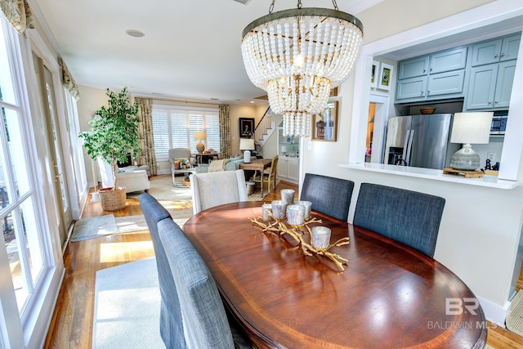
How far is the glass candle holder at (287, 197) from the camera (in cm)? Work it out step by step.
Edge pixels: (287, 188), (287, 205)
Actual size ≈ 11.8 cm
Size in the image = 205 - 188 = 17 px
Focal length ≈ 240 px
Depth = focal length · actual size / size in the image = 240 · 11.8 / 17 = 166.6 cm
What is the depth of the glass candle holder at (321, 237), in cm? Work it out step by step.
Edge pixels: (321, 226), (321, 249)
Actual size ≈ 11.7 cm
Size in the image = 249 - 226 = 23 px
Depth = focal length · actual size / size in the image = 240 · 11.7 / 23 = 122.1 cm
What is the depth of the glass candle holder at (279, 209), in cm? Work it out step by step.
Edge pixels: (278, 200), (278, 219)
Actual size ≈ 12.7 cm
Size in the image = 219 - 200 = 19 px
Depth = focal length · actual size / size in the image = 240 · 12.7 / 19 = 160.4 cm
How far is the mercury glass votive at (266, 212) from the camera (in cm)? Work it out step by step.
Edge pixels: (266, 203), (267, 220)
Actual size ≈ 12.3 cm
Size in the image = √((267 - 266)² + (220 - 203)²) = 17 px
Depth = focal length · actual size / size in the image = 240 · 12.3 / 17 = 173.6 cm
